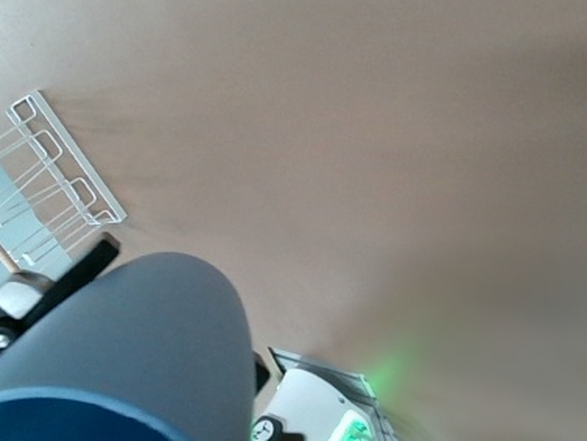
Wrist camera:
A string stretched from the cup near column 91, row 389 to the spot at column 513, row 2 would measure 353 millimeters.
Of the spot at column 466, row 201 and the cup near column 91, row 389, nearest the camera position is the cup near column 91, row 389.
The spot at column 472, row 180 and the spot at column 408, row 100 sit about 80 millimeters from each other.
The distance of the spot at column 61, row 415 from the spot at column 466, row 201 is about 386 millimeters.
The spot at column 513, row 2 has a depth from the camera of 372 millimeters.
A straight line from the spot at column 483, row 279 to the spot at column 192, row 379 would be 452 millimeters long.
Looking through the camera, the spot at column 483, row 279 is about 536 millimeters away.
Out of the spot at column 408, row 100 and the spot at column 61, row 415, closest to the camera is the spot at column 61, row 415.
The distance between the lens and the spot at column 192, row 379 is 128 millimeters.
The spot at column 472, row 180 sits 476 millimeters from the camera.
